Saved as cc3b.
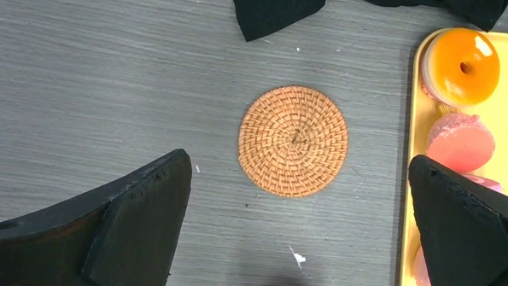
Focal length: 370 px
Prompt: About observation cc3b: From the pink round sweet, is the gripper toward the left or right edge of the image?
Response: left

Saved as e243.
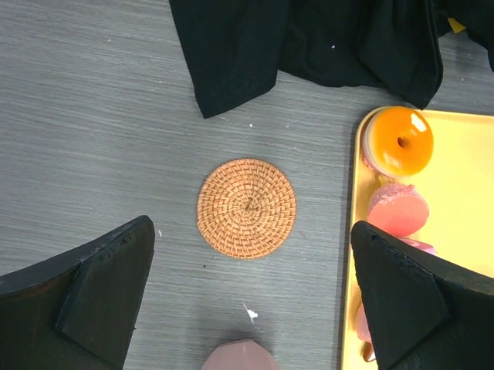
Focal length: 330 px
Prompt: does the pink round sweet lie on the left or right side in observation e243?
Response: right

